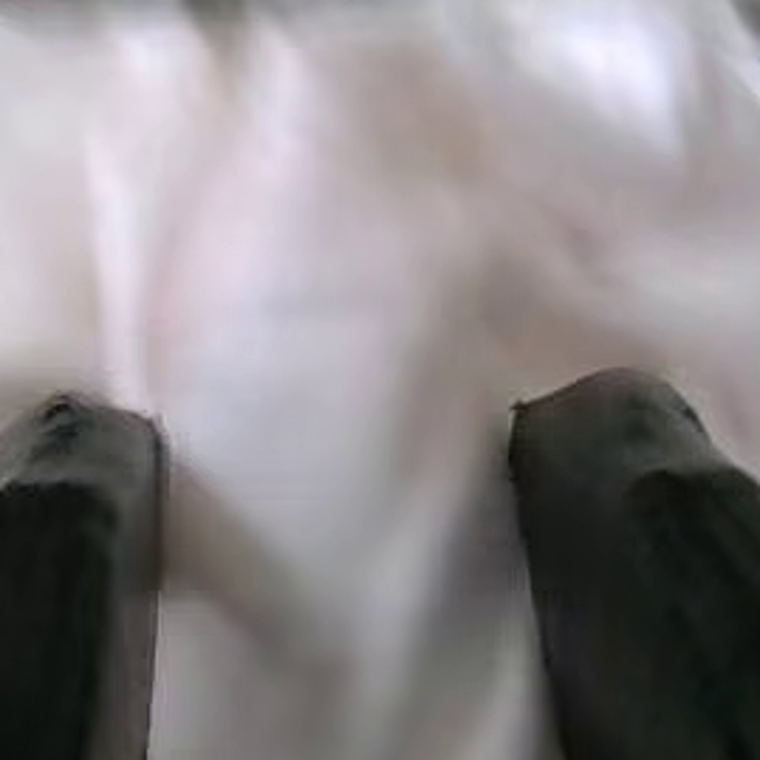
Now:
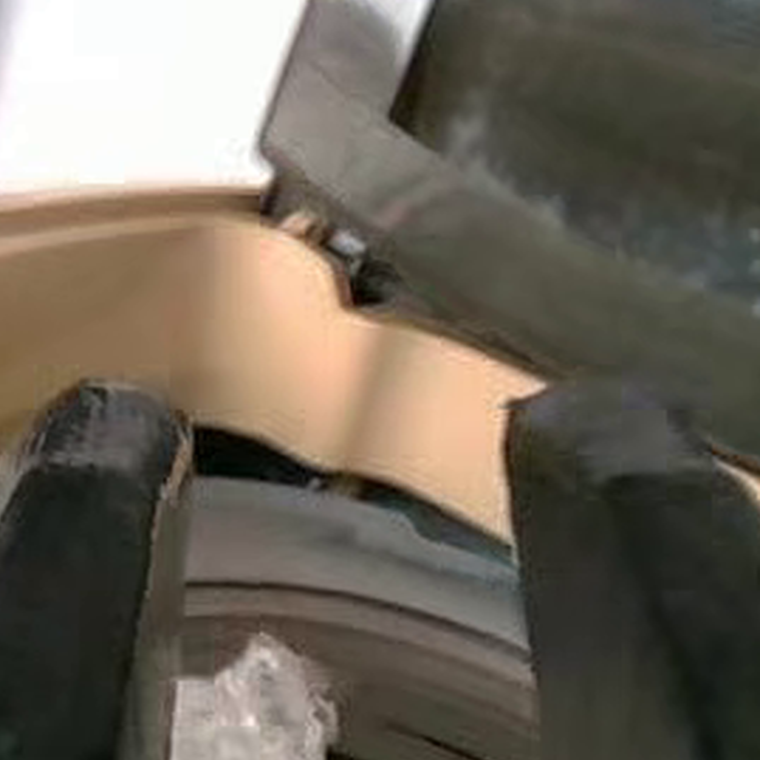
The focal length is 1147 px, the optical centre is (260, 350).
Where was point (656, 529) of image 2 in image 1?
on the gripper
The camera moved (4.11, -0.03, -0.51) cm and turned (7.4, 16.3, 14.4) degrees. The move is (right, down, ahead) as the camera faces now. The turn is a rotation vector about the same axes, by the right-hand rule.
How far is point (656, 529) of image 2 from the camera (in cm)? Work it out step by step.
In image 1: it moves with the camera, so can't triangulate
Estimated depth ≈ 7.1 cm
